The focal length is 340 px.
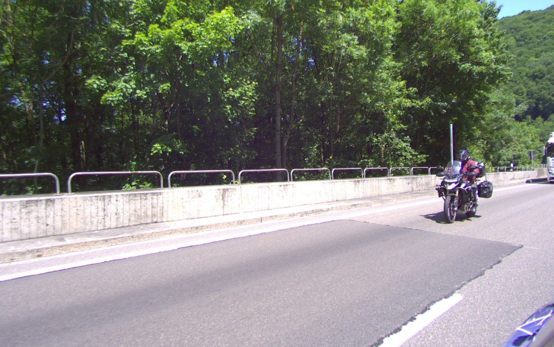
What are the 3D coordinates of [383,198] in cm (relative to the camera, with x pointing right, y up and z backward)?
(388, -86, -1297)

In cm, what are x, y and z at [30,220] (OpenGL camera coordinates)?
(-424, -79, -567)

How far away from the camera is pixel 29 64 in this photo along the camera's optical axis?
9.94m

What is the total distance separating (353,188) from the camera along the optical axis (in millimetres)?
12841

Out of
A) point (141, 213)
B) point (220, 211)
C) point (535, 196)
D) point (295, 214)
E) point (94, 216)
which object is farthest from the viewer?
point (535, 196)

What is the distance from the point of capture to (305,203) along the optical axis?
1088cm

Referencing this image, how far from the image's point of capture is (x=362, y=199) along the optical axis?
12.5 meters

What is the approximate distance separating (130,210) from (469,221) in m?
8.07

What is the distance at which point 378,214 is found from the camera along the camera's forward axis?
9794 mm

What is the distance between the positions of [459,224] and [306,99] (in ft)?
43.2

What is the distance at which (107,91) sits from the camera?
9.13 metres

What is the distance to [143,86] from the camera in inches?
407

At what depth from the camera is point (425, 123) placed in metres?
28.9

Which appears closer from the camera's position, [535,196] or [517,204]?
[517,204]

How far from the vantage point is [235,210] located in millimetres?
8903

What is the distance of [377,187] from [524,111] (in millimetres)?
35804

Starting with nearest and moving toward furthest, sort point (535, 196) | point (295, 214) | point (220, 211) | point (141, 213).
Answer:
point (141, 213)
point (220, 211)
point (295, 214)
point (535, 196)

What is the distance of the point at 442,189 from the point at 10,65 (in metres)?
14.7

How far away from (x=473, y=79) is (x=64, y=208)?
2955 cm

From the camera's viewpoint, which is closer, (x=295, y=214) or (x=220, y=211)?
(x=220, y=211)

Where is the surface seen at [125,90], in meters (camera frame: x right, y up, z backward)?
(-4.48, 2.33, -9.73)

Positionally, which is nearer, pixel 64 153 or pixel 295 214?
pixel 295 214

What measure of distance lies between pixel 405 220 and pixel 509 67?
85.5ft
